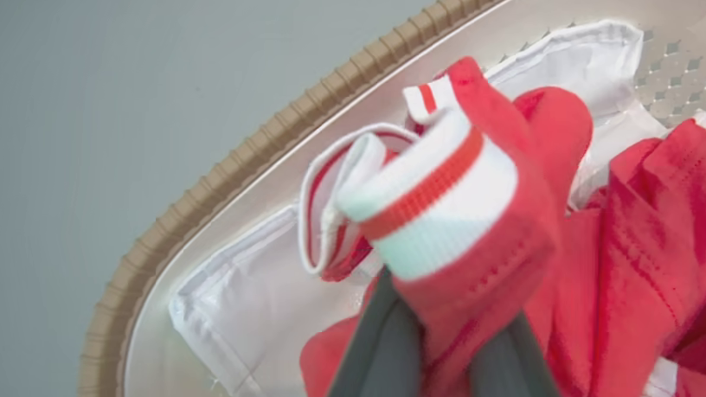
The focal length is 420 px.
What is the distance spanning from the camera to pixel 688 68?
18.8cm

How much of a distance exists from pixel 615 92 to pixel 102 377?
0.904 ft

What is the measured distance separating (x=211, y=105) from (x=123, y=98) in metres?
0.079

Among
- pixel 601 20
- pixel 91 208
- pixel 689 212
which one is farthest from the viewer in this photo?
pixel 91 208

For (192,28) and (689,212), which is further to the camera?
(192,28)

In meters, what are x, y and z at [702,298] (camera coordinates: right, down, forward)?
(0.135, 0.039, 0.138)

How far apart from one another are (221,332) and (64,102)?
302 millimetres

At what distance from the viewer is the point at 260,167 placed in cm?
20.0

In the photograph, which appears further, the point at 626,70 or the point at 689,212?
the point at 626,70

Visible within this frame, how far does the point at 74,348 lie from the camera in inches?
13.87

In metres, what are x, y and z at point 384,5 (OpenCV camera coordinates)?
(0.028, -0.163, 0.361)

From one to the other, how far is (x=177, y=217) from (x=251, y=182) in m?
0.033

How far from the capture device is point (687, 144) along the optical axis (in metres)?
0.160

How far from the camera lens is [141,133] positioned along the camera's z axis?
0.380 meters

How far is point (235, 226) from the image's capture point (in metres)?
0.204

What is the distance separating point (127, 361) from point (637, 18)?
0.278 m

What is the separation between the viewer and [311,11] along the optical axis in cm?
37.3

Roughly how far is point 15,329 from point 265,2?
334 mm

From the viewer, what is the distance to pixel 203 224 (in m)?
0.195

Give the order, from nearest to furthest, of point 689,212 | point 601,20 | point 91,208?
1. point 689,212
2. point 601,20
3. point 91,208

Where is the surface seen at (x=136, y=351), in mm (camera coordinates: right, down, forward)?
(-82, 59, 174)

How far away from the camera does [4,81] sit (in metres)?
0.419

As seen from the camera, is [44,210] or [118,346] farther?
[44,210]
